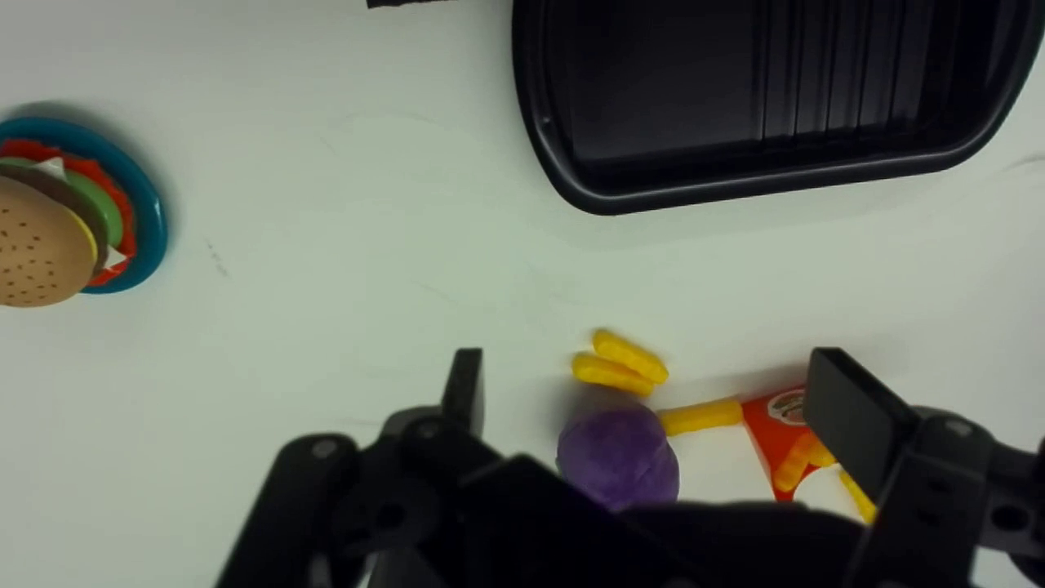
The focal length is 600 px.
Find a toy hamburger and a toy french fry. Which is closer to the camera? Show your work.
Toy hamburger: at (82, 211), depth: about 28.9 cm
Toy french fry: at (615, 348), depth: about 37.3 cm
Comparison: 28.9 < 37.3
Closer: toy hamburger
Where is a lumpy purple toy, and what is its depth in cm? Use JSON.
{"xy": [618, 464], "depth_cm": 34.9}
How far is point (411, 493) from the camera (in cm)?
11.3
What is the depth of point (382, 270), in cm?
35.3
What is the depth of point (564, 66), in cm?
29.3
